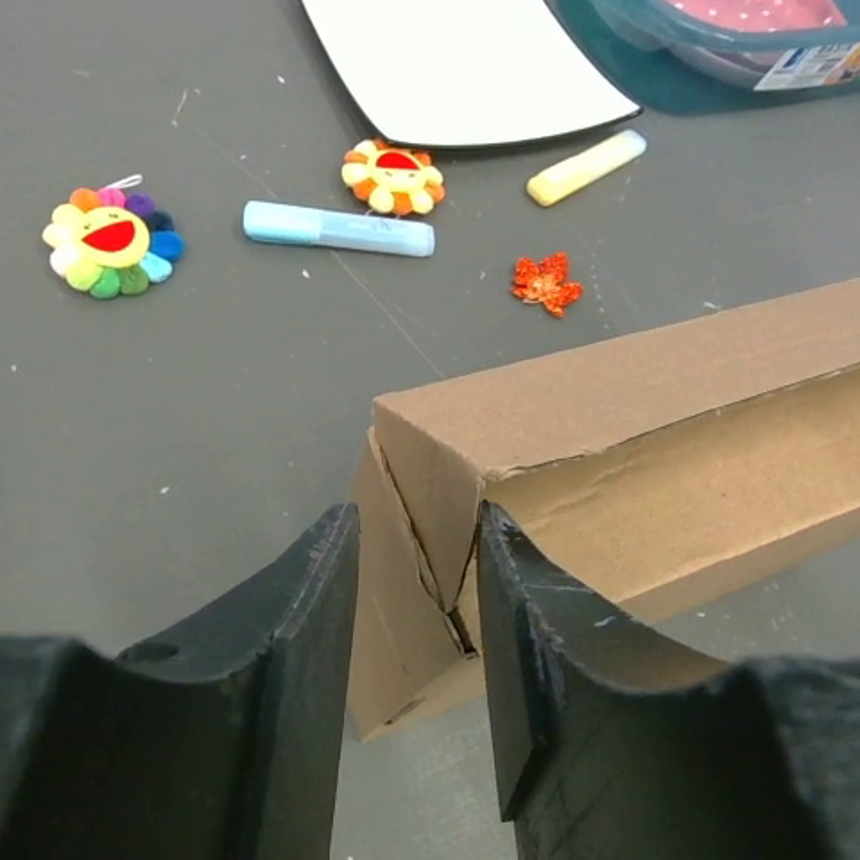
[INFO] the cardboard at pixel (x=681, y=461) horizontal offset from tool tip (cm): 7.2 right
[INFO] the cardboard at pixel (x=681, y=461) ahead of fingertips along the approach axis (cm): 3.5
